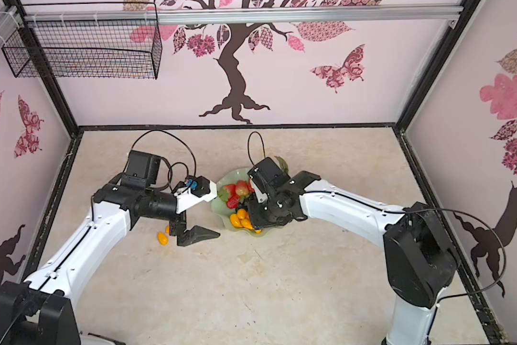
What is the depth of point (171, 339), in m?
0.81
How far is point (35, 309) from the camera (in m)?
0.46
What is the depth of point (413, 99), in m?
1.17
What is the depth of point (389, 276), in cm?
52.9
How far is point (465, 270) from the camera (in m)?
0.96
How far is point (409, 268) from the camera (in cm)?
48.2
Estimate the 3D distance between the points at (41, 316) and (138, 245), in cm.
54.9
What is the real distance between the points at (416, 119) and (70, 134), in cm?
122.8
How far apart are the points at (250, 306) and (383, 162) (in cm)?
64.3
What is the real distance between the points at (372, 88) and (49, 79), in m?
1.05
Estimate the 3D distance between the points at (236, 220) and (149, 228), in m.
0.25
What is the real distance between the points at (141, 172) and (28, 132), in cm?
54.4
